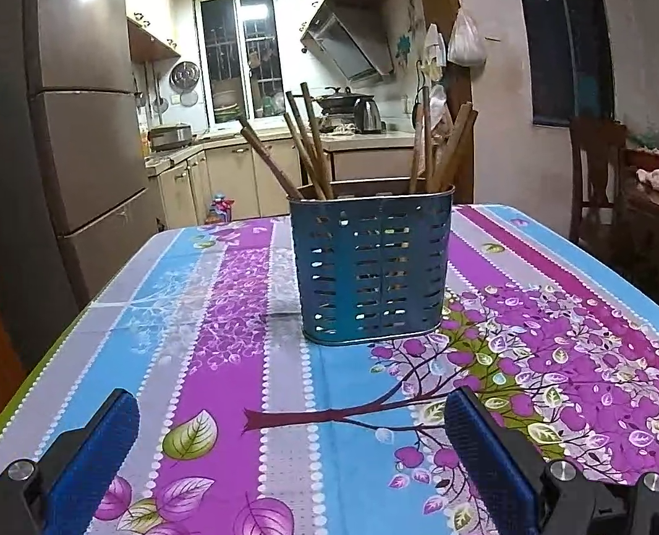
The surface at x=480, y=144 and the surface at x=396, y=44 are 0.98 m apart.
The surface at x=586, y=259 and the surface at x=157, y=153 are 2.78 m apart.
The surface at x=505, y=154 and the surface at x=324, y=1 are 1.42 m apart.
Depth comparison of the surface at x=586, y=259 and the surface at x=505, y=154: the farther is the surface at x=505, y=154.
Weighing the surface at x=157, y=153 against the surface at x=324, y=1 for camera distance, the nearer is the surface at x=324, y=1.
